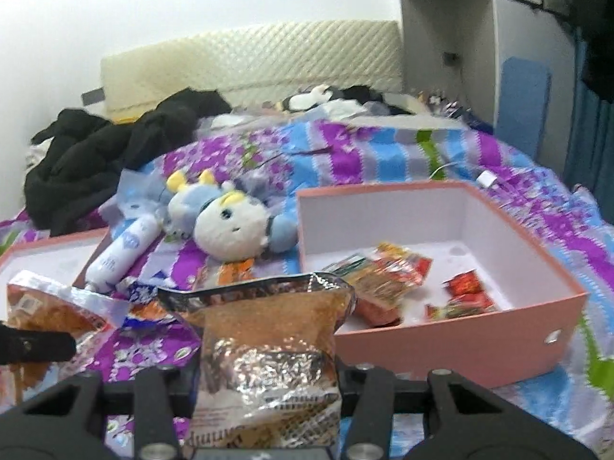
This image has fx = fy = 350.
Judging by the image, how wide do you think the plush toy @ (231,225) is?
12.1 cm
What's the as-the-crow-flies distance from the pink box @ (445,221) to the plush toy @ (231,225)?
37.7 cm
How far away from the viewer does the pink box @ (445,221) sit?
56.7 cm
